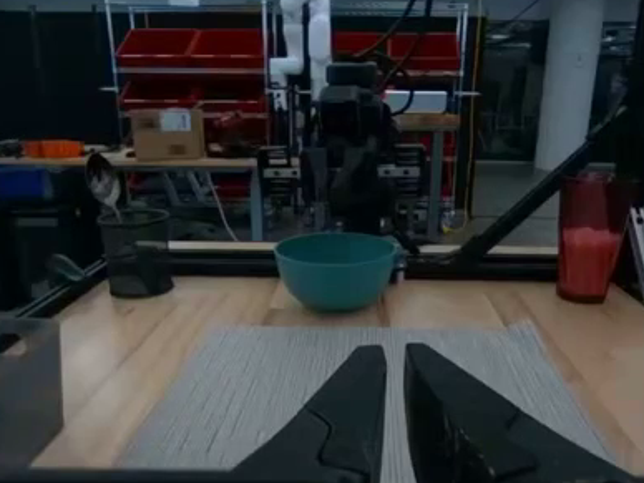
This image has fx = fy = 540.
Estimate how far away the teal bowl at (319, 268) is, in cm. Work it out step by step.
True size ≈ 13.3 cm
Opposite edges: (279, 272), (390, 272)
Size in pixels = 390 − 279 = 111 px
Depth = focal length × true size ÷ size in pixels = 540 × 13.3 ÷ 111 = 64.7 cm
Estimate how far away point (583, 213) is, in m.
0.686
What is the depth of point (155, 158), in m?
2.801
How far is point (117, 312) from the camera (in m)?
0.642
